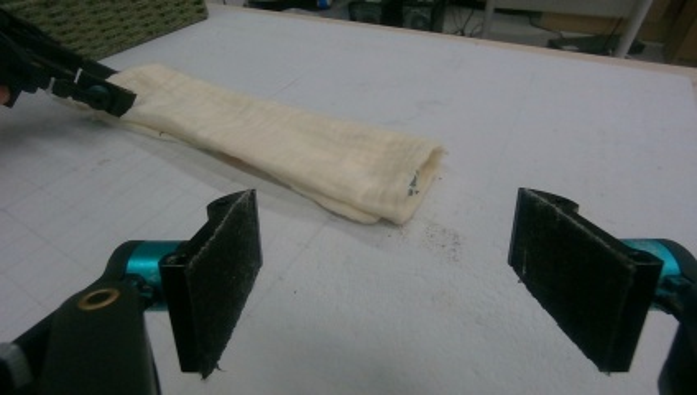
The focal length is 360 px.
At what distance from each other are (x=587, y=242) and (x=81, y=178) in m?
0.30

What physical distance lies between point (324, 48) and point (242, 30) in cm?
14.3

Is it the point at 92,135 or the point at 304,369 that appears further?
the point at 92,135

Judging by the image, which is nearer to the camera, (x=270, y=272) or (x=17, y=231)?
(x=270, y=272)

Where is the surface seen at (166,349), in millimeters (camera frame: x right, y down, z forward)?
(-81, 68, 159)

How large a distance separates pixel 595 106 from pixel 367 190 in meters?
0.23

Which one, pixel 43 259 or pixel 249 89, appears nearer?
pixel 43 259

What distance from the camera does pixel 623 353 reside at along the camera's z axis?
6.8 centimetres

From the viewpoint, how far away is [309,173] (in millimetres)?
219

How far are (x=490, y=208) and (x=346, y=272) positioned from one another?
97mm

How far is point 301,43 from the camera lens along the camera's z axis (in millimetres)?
433

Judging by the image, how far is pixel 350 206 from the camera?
0.21 meters

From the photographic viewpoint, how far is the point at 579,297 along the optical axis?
0.248ft

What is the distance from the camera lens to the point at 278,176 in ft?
0.75

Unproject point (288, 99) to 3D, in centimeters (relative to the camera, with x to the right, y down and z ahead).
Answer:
(-5.5, -8.9, 32.8)

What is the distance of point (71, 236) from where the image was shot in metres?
0.21

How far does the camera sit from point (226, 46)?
17.33 inches

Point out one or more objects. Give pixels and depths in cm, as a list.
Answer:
- cloth [281,139]: 24.7 cm
